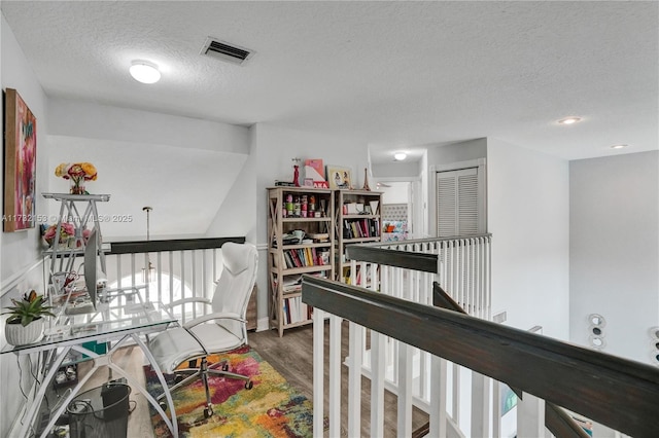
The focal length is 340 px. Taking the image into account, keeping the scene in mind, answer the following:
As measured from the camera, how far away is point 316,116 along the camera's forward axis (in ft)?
11.4

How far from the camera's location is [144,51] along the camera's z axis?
6.76ft

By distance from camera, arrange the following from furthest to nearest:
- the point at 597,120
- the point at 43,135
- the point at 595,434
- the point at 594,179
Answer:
the point at 594,179
the point at 597,120
the point at 43,135
the point at 595,434

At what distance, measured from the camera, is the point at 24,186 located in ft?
6.40

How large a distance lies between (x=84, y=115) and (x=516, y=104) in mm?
3904

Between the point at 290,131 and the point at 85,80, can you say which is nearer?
the point at 85,80

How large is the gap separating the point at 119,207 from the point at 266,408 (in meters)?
3.02

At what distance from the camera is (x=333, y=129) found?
3971 millimetres

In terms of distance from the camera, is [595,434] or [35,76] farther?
[35,76]

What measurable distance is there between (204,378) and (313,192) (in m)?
2.26

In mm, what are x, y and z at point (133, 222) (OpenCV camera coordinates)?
(-2468, 45, 4234)

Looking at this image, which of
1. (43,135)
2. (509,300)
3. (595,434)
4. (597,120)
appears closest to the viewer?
(595,434)

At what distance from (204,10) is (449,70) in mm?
1620

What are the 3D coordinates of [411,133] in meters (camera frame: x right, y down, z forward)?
(1.02, -1.07, 4.19)

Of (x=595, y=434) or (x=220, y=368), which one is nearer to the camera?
(x=595, y=434)

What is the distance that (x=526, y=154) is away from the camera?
16.6 ft

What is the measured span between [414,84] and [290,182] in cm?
178

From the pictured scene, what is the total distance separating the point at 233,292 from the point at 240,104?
1692mm

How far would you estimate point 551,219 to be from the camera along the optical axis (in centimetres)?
555

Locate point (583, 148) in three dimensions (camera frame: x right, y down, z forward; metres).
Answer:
(3.79, -1.05, 5.03)

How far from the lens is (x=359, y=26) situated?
181 centimetres

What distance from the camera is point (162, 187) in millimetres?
3918

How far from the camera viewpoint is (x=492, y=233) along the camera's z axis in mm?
4484
